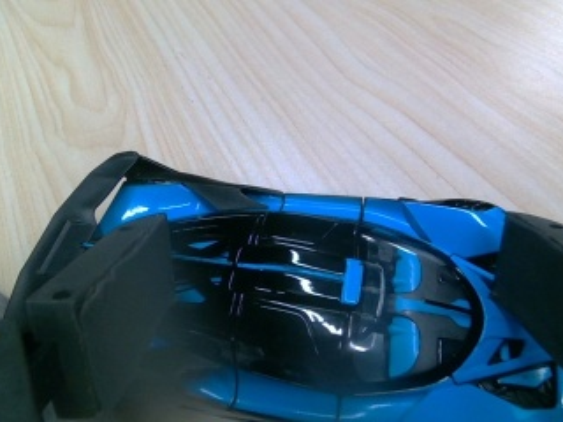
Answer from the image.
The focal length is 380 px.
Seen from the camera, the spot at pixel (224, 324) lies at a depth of 8 cm.
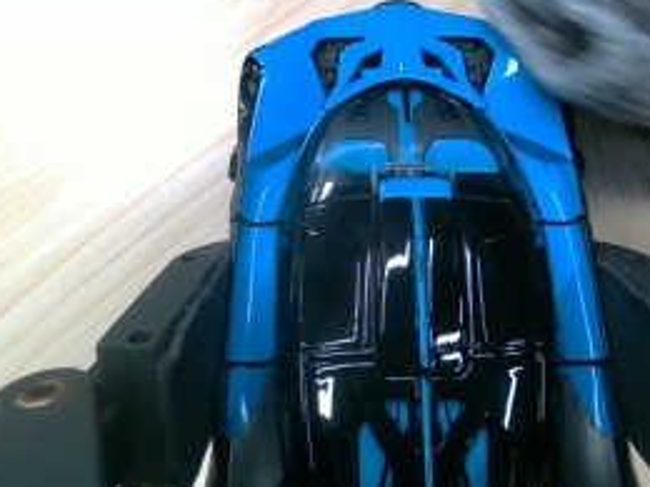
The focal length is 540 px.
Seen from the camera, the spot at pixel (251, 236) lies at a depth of 9 cm.
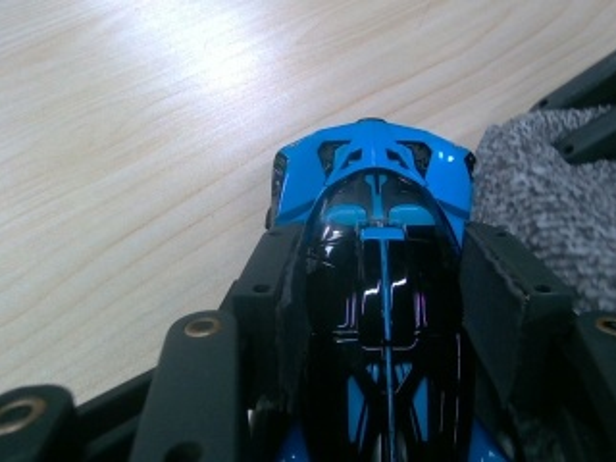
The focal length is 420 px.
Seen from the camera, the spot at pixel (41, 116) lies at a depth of 19 cm.
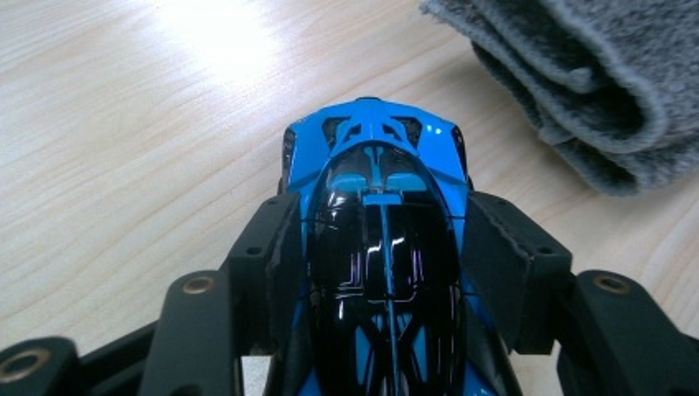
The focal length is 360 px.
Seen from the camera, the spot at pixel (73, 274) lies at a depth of 13 cm.
